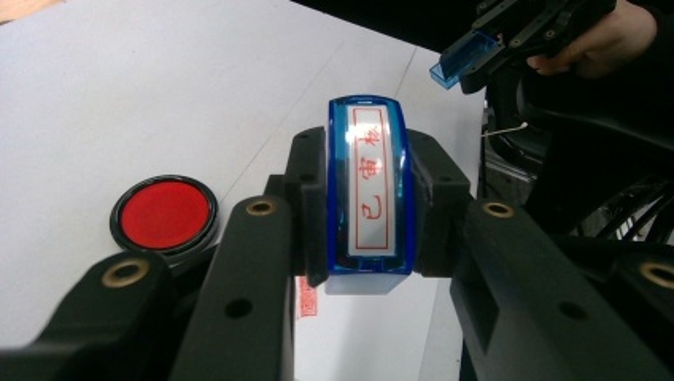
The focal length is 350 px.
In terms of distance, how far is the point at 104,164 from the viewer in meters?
0.27

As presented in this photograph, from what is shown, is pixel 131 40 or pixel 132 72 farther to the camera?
pixel 131 40

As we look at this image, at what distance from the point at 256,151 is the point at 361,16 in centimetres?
39.7

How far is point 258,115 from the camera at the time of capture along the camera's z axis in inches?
13.23

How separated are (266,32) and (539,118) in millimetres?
328

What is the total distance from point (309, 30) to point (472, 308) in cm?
45.3

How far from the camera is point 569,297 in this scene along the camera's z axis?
0.06 m

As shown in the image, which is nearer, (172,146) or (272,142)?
(172,146)

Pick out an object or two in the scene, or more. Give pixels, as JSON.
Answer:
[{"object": "clear blue stamp cap", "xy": [464, 57]}]

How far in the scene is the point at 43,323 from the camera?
0.19 metres

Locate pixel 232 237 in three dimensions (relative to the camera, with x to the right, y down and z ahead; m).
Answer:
(-0.021, 0.009, 0.070)

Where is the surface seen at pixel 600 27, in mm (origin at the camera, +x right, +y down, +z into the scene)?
(203, -126, 264)

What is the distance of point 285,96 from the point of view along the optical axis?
0.36 meters

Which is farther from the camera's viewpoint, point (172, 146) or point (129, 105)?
point (129, 105)

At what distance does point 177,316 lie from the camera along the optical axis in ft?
0.21

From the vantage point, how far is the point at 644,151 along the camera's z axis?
300mm

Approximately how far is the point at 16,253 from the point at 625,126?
1.541ft

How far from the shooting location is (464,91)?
10.94 inches
